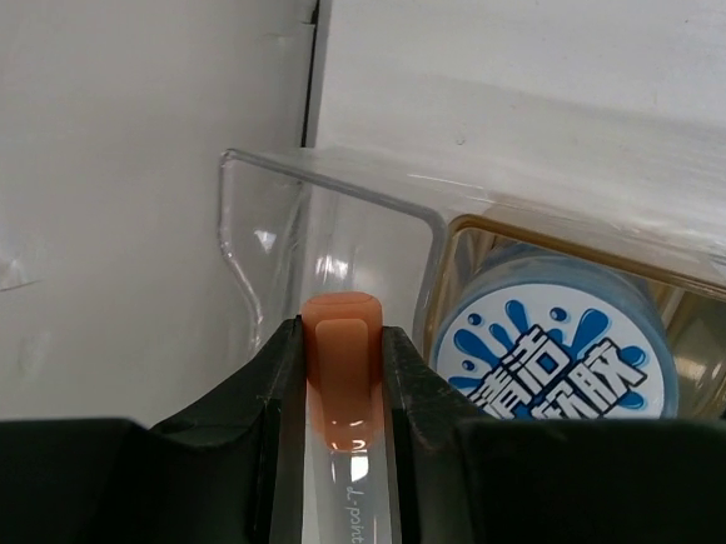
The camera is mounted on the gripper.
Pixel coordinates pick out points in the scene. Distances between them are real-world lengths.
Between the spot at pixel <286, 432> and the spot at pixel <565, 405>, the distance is 3 in.
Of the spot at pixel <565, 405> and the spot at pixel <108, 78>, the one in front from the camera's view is the spot at pixel <565, 405>.
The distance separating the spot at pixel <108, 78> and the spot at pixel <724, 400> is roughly 8 in.
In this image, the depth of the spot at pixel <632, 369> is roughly 5 in.
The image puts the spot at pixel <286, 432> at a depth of 4 in.
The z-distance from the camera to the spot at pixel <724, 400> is 5 in.
